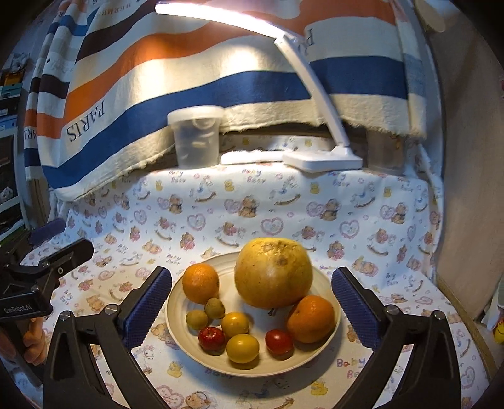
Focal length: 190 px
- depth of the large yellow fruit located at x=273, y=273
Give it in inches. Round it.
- 7 inches
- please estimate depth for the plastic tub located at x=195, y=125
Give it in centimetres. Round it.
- 28 centimetres
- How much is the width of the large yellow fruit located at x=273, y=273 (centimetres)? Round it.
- 8 centimetres
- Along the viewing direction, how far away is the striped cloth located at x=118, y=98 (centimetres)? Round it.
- 24 centimetres
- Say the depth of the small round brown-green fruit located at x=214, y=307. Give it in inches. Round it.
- 7 inches
